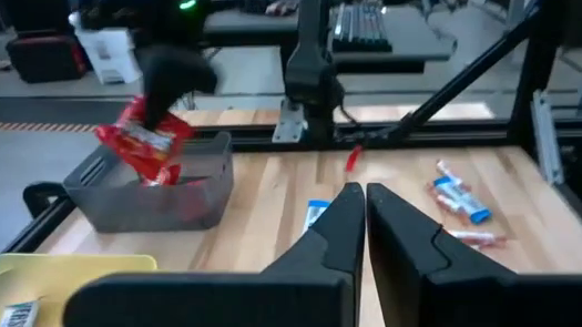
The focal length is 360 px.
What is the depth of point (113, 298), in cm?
3.5
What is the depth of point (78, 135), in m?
2.542
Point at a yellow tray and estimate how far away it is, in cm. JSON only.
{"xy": [17, 277], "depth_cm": 38.0}
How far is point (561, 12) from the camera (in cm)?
52.1
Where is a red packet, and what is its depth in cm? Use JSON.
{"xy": [145, 147], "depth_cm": 37.5}
